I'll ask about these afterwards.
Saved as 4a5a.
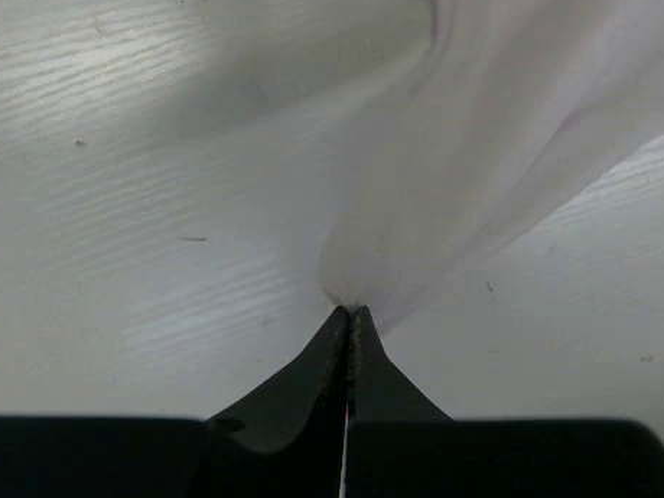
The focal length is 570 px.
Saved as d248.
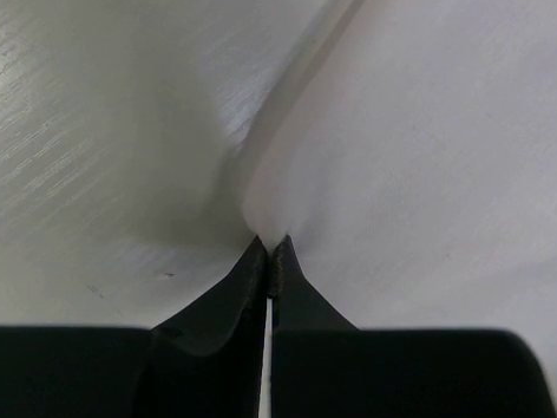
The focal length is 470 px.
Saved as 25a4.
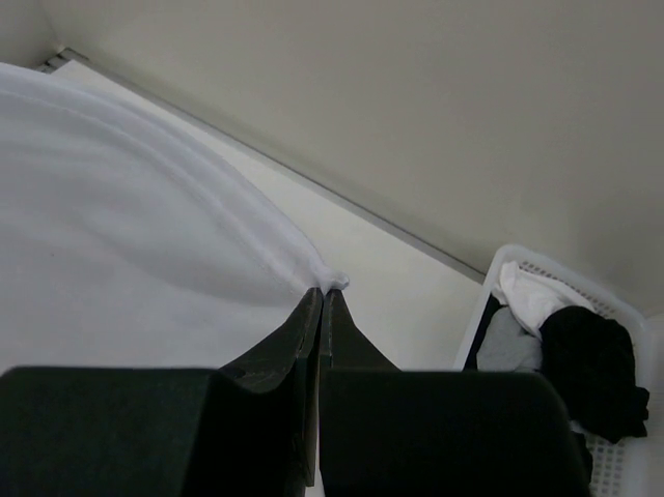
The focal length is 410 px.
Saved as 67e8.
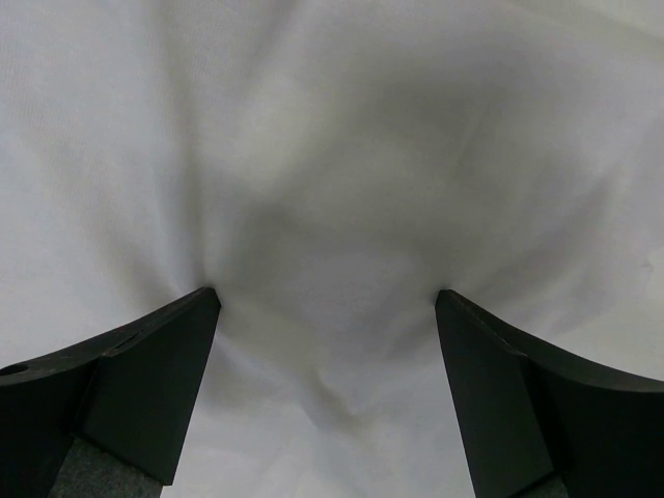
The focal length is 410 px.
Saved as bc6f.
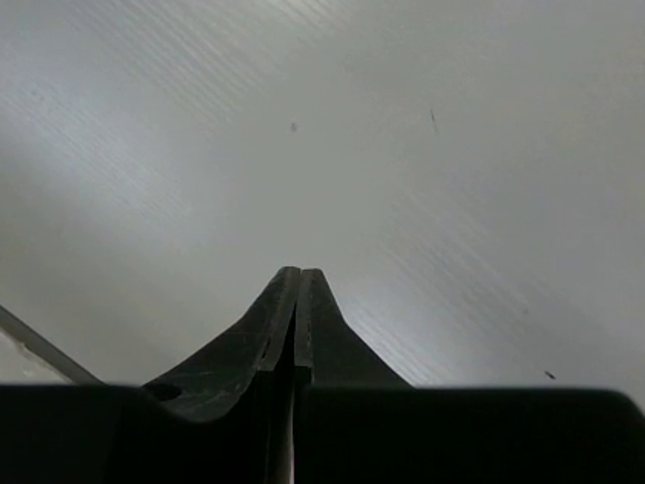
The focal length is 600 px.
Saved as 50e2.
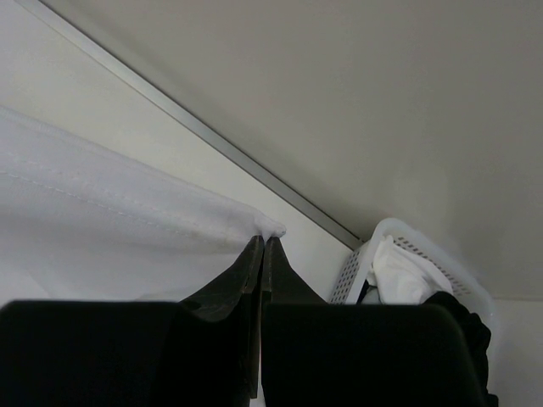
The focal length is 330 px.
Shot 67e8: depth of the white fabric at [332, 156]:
12.4 centimetres
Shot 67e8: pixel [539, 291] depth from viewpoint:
15.2 centimetres
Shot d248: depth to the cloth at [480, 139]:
15.2 centimetres
